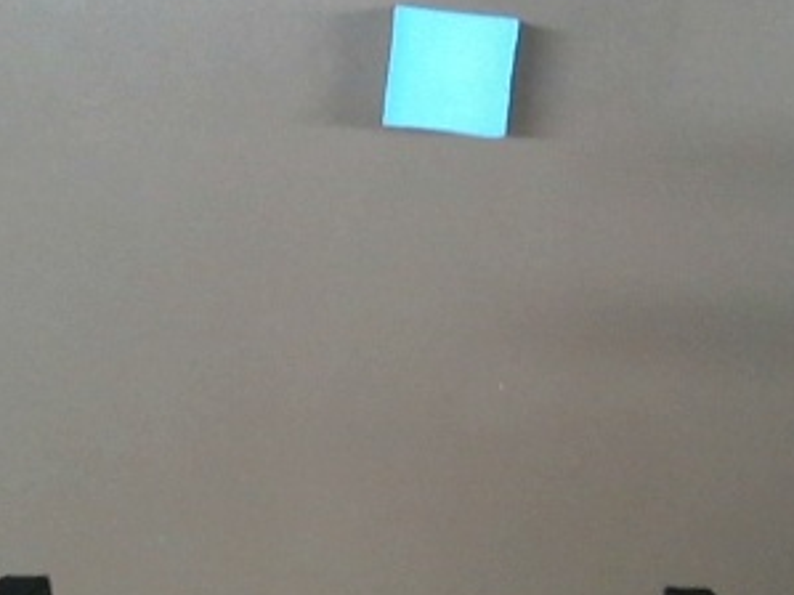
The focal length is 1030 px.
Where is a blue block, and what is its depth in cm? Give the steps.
Pixel: (452, 59)
Edge pixels: (388, 65), (512, 79)
Size in pixels = √((512 - 388)² + (79 - 65)²) = 125 px
Real size ≈ 6.1 cm
Depth = focal length · real size / size in pixels = 1030 · 6.1 / 125 = 50.3 cm
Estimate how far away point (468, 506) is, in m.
0.606
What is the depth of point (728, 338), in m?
0.578
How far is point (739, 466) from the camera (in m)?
0.593
